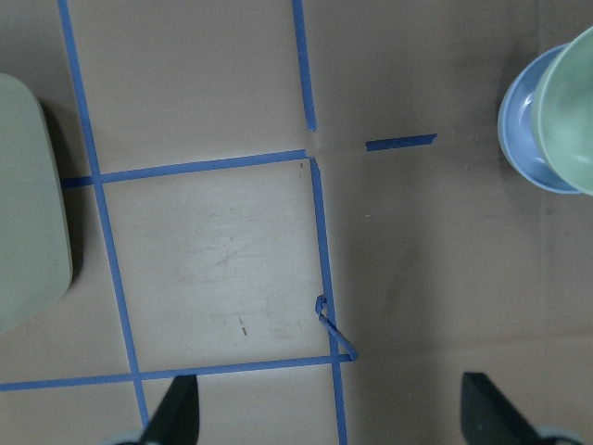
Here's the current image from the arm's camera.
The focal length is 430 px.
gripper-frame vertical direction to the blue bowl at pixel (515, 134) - Up.
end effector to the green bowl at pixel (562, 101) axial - 25.8 cm.
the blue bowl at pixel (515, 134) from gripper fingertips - 34.6 cm.
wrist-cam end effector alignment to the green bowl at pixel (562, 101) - 23.7 cm to the right, 14.7 cm up.
